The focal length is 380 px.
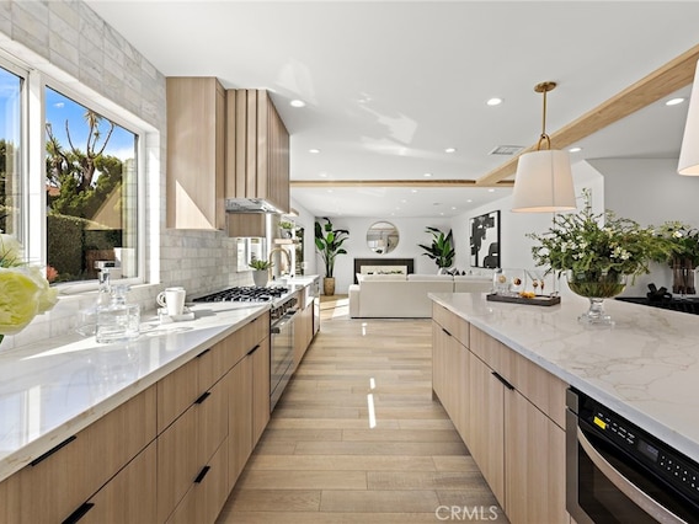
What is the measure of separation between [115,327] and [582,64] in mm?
3040

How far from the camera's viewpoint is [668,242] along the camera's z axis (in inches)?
67.7

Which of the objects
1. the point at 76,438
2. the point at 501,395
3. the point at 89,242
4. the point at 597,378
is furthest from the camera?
the point at 89,242

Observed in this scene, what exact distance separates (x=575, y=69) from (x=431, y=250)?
915 centimetres

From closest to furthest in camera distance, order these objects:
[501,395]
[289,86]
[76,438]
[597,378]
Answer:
[76,438] < [597,378] < [501,395] < [289,86]

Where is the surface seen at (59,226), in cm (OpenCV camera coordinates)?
(-137, -17, 183)

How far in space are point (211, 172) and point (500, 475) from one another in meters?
2.45

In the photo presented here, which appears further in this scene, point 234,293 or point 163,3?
point 234,293

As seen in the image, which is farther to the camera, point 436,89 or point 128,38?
point 436,89

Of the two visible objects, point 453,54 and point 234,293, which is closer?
point 453,54

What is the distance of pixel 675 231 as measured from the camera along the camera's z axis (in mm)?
1651

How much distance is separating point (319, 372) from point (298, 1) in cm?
314

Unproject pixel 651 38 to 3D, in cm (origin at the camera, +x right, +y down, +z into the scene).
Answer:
(174, -128, 218)

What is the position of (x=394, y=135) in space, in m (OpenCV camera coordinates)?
(0.47, -1.31, 3.96)

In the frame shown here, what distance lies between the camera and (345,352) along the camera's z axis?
4.68 metres

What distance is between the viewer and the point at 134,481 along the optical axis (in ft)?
3.46

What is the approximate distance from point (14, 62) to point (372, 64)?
1.83m

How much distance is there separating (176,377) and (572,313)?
6.71 ft

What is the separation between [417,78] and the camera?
8.82 feet

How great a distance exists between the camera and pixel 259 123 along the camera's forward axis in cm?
288

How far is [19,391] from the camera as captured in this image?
3.15ft

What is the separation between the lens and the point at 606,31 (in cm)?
211

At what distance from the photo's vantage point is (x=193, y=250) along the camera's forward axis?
2936 mm
